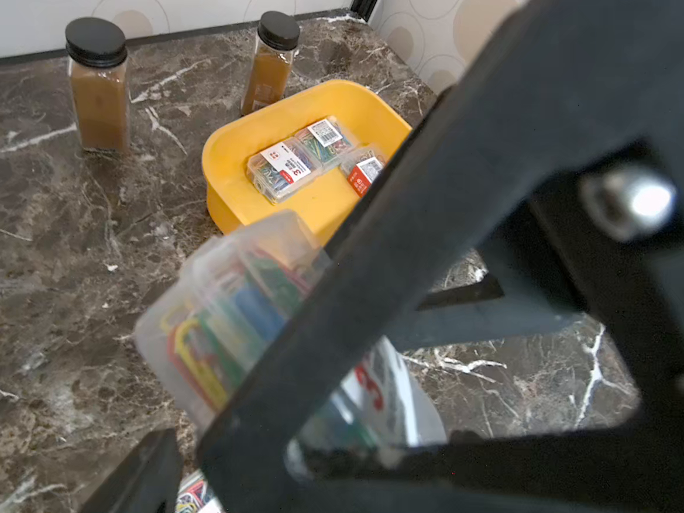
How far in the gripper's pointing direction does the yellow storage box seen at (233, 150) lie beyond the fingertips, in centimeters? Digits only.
30.9
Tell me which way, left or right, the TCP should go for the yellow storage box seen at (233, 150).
left
